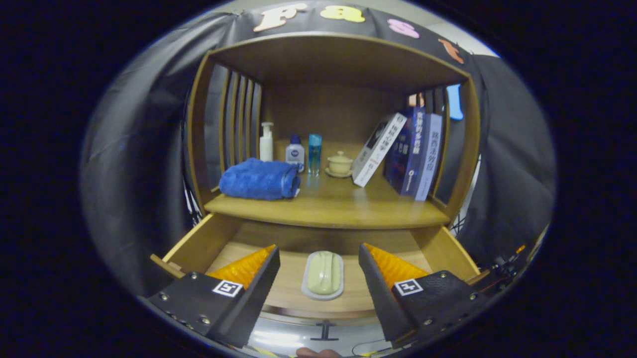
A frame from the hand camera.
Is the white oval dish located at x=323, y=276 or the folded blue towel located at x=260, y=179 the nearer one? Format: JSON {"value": "white oval dish"}
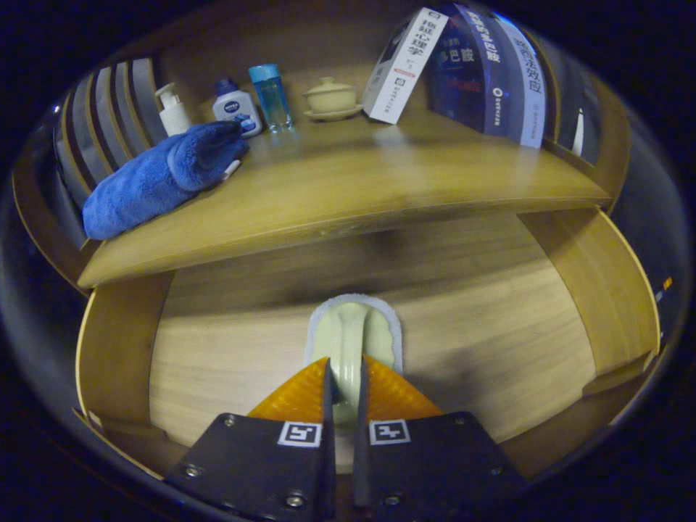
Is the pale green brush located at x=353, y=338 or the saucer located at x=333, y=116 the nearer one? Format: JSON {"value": "pale green brush"}
